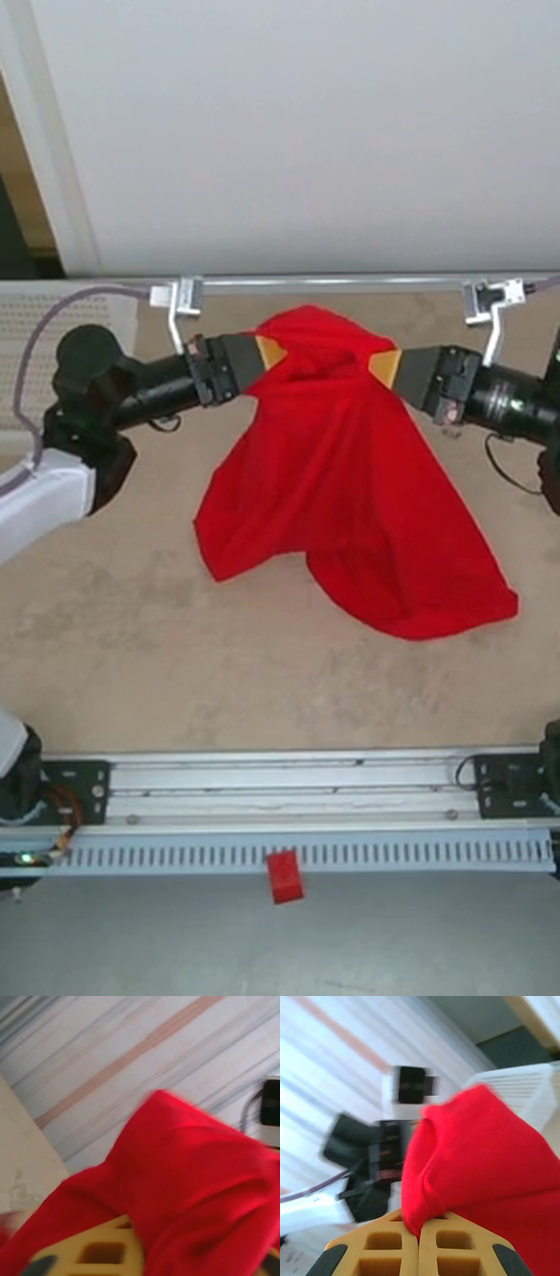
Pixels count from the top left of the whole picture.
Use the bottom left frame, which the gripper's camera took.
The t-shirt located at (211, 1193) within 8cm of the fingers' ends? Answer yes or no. yes
